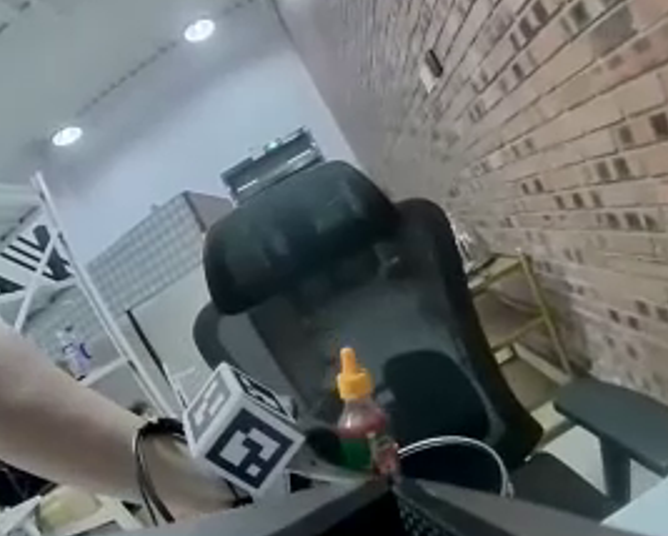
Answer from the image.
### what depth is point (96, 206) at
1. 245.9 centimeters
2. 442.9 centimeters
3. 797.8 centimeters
2.

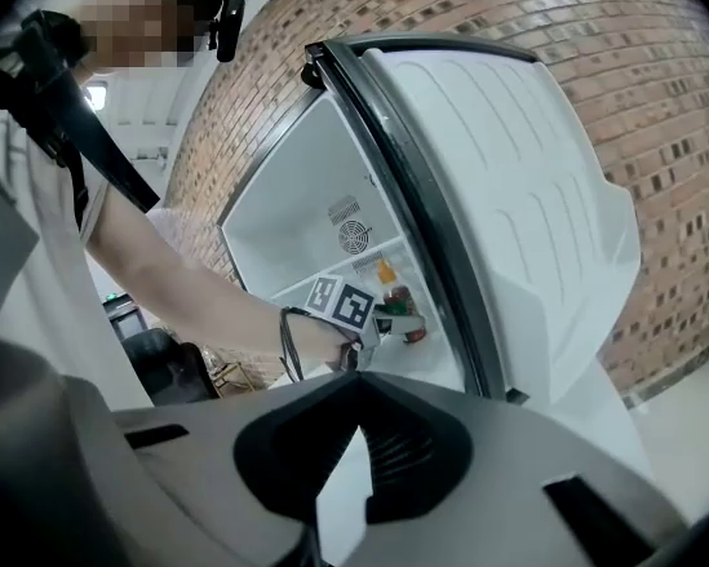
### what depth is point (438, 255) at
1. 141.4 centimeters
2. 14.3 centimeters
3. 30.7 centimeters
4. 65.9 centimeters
2.

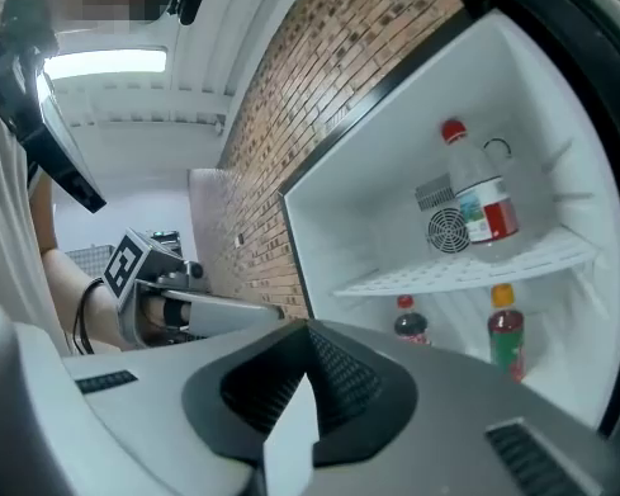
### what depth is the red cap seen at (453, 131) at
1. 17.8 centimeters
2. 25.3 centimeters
1.

